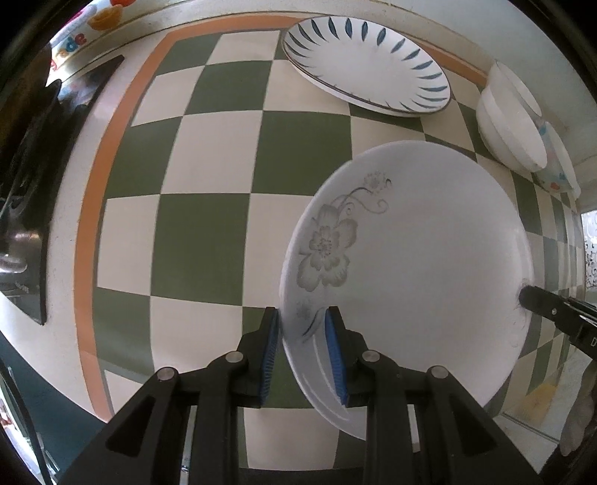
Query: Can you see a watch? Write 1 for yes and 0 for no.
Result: 0
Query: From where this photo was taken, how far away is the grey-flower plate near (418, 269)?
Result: Roughly 0.143 m
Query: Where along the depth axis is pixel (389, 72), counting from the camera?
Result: Roughly 0.182 m
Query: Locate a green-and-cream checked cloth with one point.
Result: (209, 209)
